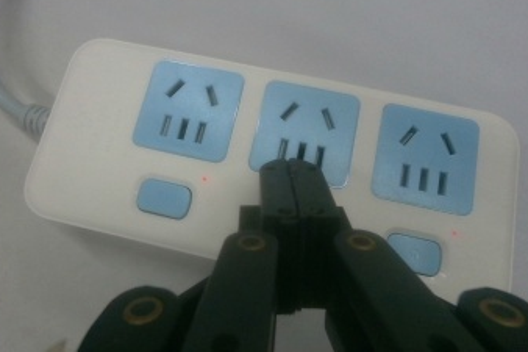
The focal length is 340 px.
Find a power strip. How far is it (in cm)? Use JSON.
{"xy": [171, 121], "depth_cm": 12.0}
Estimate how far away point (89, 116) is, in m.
0.121
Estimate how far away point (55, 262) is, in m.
0.139
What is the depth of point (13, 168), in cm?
14.7
